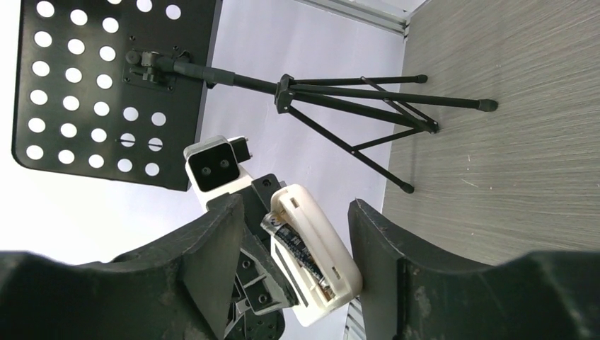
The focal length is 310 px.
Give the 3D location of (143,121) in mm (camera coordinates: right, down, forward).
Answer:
(-260, -81, 499)

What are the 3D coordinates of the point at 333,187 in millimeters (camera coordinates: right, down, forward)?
(80, 41, 775)

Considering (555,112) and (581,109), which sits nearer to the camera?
(581,109)

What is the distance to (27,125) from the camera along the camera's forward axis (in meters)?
0.466

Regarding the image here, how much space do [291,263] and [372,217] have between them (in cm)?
5.5

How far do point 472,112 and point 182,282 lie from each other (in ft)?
1.766

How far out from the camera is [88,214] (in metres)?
0.637

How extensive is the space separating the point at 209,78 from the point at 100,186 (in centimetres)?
37.5

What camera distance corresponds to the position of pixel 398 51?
0.829 metres

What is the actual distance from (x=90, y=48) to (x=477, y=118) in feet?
2.019

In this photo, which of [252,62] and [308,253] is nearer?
[308,253]

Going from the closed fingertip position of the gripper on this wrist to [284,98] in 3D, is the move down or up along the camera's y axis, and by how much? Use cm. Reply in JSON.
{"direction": "up", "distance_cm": 13.4}

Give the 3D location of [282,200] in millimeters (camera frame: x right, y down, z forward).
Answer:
(-8, 12, 130)

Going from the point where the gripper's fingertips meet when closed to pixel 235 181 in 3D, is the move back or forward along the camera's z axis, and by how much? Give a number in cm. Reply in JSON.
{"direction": "forward", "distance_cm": 14.7}

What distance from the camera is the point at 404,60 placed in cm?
75.2

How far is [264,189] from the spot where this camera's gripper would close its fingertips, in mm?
123

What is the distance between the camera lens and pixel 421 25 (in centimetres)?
70.5

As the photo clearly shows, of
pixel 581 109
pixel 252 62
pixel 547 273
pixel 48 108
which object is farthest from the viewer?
pixel 252 62

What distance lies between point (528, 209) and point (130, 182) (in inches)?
23.05

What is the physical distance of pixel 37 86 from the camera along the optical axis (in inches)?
18.09

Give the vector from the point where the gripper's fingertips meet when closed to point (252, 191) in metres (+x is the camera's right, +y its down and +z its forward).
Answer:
(-0.042, 0.002, 0.129)

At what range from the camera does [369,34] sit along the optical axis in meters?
0.818

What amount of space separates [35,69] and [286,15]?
53.0 cm

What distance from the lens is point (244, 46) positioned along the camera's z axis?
73.2 cm

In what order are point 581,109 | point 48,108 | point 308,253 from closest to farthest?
point 308,253
point 581,109
point 48,108

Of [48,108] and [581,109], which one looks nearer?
[581,109]

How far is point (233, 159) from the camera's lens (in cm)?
29.0
